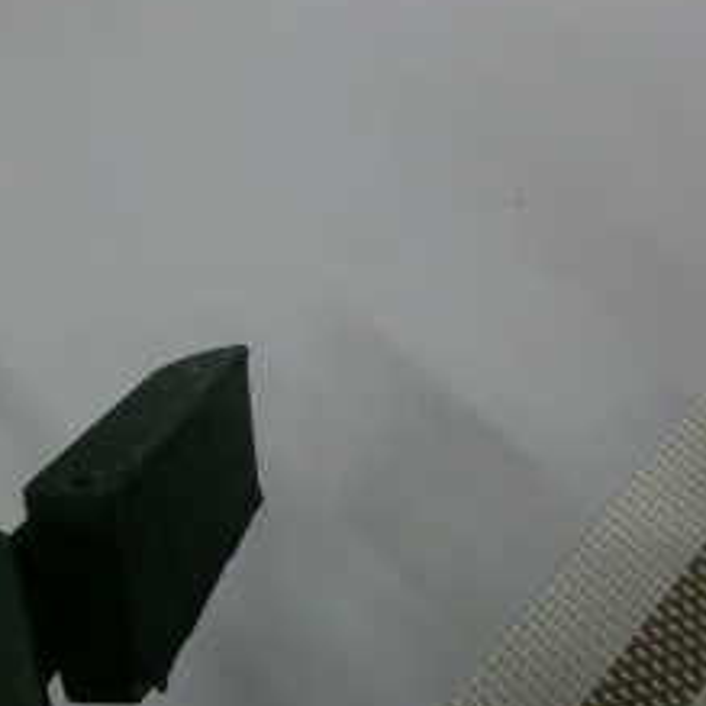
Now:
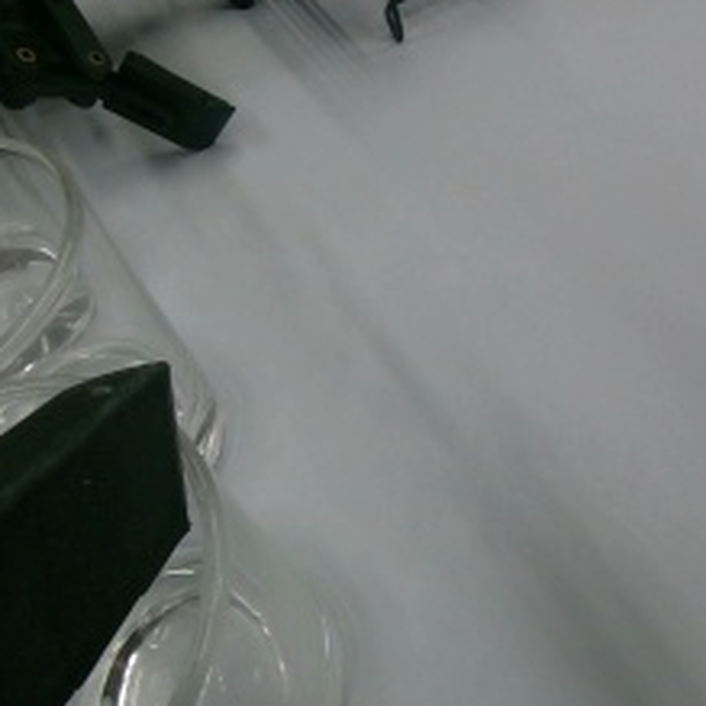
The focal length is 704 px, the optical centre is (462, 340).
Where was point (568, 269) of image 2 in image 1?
[168, 130]
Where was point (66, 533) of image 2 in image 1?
on the gripper
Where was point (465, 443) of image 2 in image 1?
[27, 406]
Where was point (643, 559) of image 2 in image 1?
[270, 516]
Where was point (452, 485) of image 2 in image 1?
[10, 471]
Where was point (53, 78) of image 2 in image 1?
moved
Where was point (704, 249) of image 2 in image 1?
[347, 68]
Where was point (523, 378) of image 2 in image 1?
[107, 296]
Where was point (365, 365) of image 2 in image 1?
out of view
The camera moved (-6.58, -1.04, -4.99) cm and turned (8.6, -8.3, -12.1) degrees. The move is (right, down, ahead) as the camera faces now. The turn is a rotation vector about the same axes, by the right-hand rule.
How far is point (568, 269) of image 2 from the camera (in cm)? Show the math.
In image 1: (168, 130)
Lens distortion: small
With the camera's turn undone = (168, 130) rotated by (-8.6, 8.3, 12.1) degrees = (325, 205)
Disparity in x = 325 - 568 = -243 px
Pixels from centre = 325 - 462 = -137 px
Depth = (focal length * move right - pixels from centre * move ahead) / disparity = (704 * (-6.58) - (-137) * (-4.99)) / (-243) = (-4632.32 - 683.63) / (-243) = -5315.95 / (-243) = 21.9 cm
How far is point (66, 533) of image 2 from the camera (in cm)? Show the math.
In image 1: it moves with the camera, so can't triangulate
Depth by eye ~ 6.7 cm
